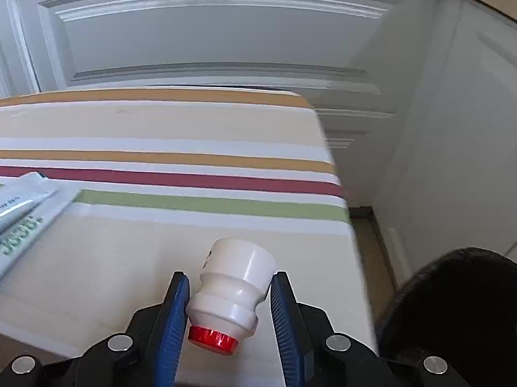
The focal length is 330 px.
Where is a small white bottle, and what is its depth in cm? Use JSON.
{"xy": [233, 291], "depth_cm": 10.5}
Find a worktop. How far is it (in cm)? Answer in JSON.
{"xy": [125, 126], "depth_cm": 24.5}
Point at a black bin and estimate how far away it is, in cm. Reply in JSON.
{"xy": [494, 336], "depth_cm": 25.0}
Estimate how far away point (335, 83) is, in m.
0.601
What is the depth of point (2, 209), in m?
0.162
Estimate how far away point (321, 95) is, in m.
0.621
